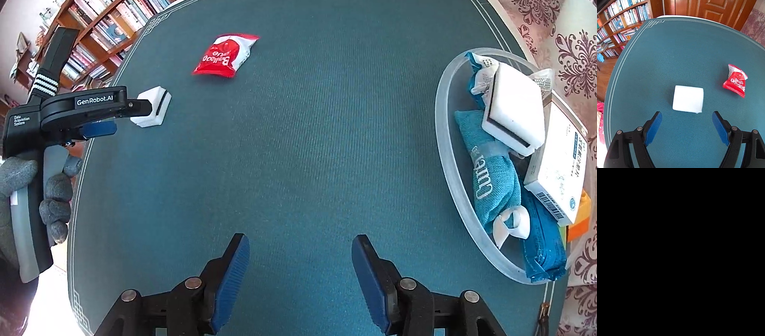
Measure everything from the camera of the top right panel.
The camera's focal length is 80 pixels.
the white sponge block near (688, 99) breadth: 0.052 metres
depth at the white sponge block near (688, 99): 0.134 metres
